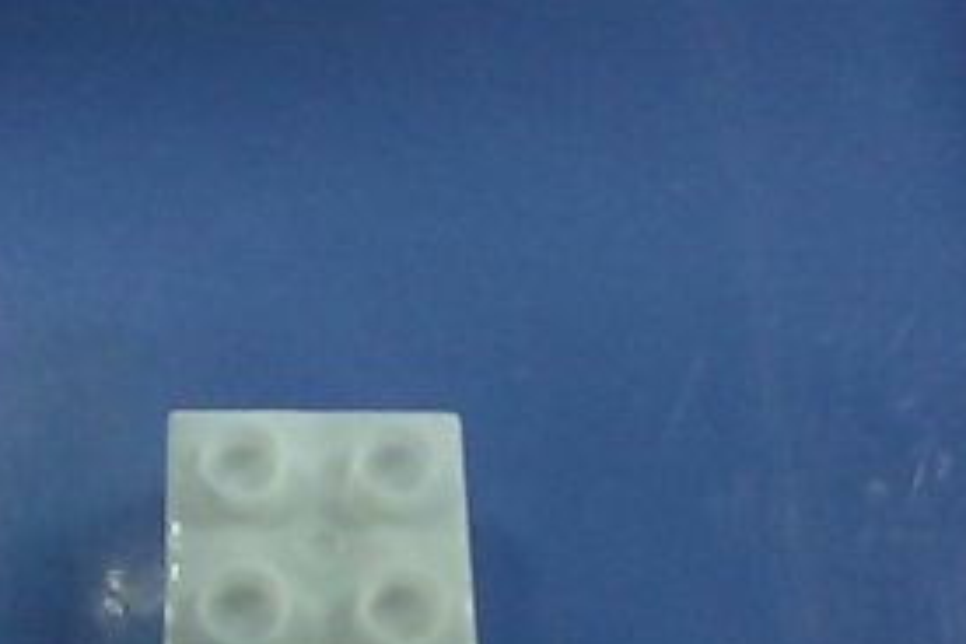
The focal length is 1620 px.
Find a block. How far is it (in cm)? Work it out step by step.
Location: (320, 561)
Opposite edges: (169, 577), (470, 577)
Apparent size = 470 - 169 = 301 px
Physical size ~ 3.1 cm
Distance = focal length * physical size / apparent size = 1620 * 3.1 / 301 = 16.7 cm
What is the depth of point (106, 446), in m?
0.194
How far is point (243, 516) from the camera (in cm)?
16.7
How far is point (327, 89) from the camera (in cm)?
22.0
